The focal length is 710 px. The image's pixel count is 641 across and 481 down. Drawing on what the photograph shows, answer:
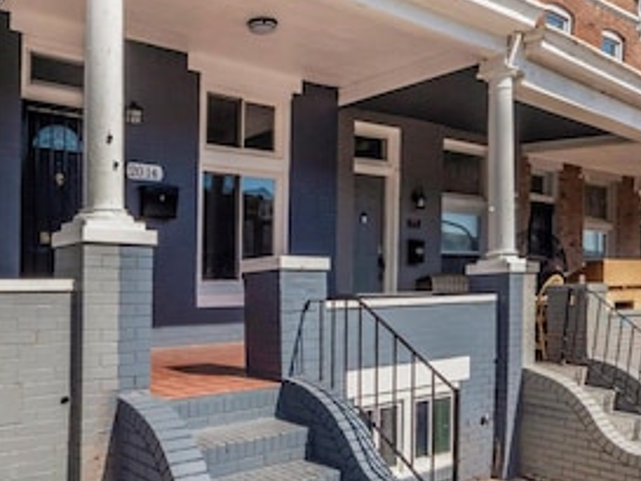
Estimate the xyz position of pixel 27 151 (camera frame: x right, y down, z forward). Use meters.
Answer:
(-2.82, -0.85, 6.44)

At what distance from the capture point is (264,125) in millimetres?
8656

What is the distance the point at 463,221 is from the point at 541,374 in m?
4.61

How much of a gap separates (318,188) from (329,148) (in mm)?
543

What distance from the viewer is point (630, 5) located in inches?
569

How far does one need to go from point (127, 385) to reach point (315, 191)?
5113 mm

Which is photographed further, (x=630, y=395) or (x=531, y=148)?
(x=531, y=148)

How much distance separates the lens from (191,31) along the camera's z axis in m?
6.90

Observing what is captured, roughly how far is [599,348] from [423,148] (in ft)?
11.8

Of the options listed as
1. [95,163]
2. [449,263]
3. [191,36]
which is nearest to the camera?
[95,163]

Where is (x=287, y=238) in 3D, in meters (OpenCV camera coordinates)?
(-0.45, -0.05, 8.80)

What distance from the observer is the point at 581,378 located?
832 cm

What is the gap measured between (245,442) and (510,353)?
379 centimetres

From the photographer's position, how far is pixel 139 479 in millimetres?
4124

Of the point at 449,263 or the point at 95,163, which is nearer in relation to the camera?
the point at 95,163

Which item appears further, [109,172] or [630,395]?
[630,395]

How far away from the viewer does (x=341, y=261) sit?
9.52m

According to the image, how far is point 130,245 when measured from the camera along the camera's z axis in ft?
14.1

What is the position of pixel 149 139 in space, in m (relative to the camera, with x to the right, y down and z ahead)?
(-1.82, -1.07, 7.27)

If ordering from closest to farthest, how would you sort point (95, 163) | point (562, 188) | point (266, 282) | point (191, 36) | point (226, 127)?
point (95, 163) < point (266, 282) < point (191, 36) < point (226, 127) < point (562, 188)

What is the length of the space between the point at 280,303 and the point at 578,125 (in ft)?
22.7

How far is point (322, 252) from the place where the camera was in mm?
9241

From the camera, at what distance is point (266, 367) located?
549cm
